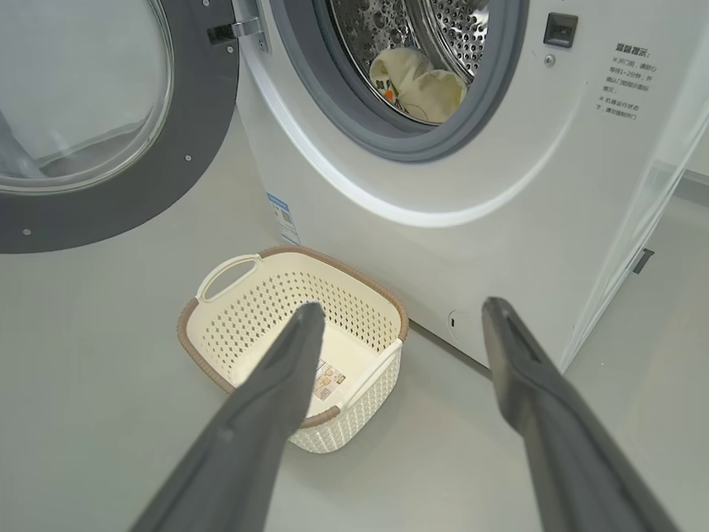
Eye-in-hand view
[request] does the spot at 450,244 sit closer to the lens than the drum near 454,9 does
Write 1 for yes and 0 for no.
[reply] 1
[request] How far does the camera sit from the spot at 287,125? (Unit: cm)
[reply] 59.7 centimetres.
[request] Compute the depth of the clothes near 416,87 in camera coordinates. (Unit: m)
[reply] 0.536 metres.
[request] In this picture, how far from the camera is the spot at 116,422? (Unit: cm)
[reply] 63.9 centimetres.
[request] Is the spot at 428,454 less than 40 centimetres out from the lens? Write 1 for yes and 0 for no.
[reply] 0
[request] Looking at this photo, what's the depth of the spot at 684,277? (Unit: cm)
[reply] 69.2 centimetres.
